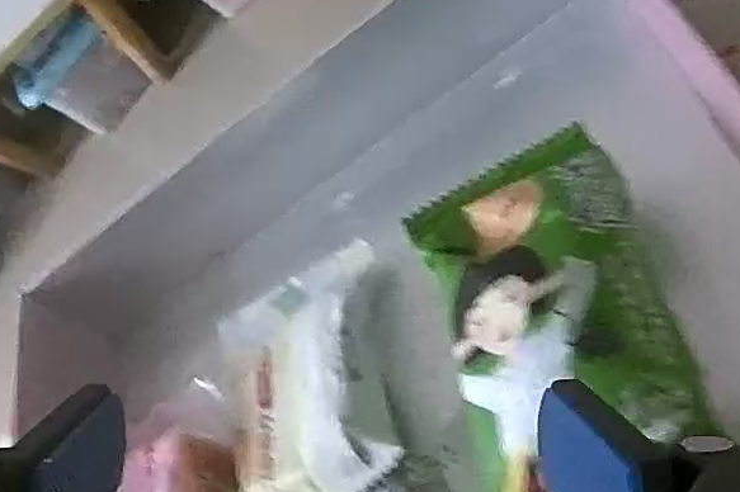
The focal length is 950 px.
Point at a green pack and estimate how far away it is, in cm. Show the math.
Position in the image: (537, 258)
Edges: (462, 391), (673, 317)
Span in the image = √((673 - 462)² + (391 - 317)²) = 224 px
Real span ≈ 5.0 cm
Depth = focal length × real span / span in the image = 950 × 5.0 / 224 = 21.2 cm
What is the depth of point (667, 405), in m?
0.174
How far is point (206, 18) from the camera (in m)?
1.188
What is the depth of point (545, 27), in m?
0.309
